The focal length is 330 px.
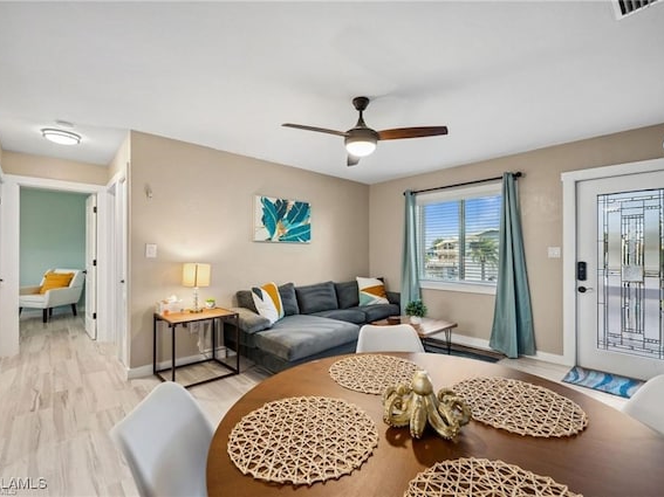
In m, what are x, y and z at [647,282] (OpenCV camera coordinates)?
(2.98, 0.32, 3.06)

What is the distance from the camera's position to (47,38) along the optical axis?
6.15ft

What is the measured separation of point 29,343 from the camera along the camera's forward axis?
4414 millimetres

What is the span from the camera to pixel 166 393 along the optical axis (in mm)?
1145

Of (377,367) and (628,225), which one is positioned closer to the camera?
(377,367)

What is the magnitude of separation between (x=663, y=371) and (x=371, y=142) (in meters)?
3.43

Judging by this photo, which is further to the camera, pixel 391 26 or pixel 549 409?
pixel 391 26

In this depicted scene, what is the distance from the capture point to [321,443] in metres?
0.95

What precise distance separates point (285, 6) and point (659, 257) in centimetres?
377

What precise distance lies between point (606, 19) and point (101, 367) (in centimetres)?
493

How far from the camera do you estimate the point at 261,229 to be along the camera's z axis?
165 inches

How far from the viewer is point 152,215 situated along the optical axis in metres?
3.38

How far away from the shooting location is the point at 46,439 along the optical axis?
7.29 ft

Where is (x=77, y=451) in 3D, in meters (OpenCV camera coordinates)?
(-1.58, 1.27, 2.09)

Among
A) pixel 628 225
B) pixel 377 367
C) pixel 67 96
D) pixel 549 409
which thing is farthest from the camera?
pixel 628 225

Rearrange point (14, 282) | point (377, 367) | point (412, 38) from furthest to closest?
point (14, 282) > point (412, 38) > point (377, 367)

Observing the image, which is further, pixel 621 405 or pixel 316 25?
pixel 621 405

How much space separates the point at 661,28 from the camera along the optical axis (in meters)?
1.75

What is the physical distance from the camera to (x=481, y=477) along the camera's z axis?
0.81m

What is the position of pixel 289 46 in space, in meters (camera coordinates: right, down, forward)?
(-0.24, -1.17, 1.91)

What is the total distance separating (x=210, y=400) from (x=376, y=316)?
2395 mm

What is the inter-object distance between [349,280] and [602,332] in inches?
126

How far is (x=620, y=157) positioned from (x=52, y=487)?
504cm
